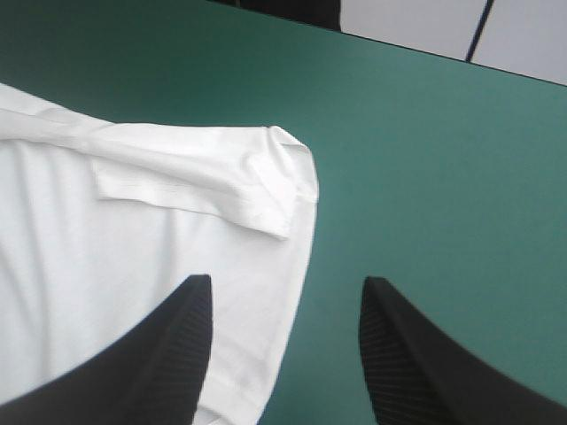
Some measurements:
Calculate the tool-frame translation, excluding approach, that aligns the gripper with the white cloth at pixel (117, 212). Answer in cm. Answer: left 15 cm, down 8 cm
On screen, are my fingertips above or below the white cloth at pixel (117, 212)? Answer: below
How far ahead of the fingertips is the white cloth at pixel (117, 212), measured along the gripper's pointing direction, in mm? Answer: 248 mm
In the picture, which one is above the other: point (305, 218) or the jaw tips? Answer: point (305, 218)
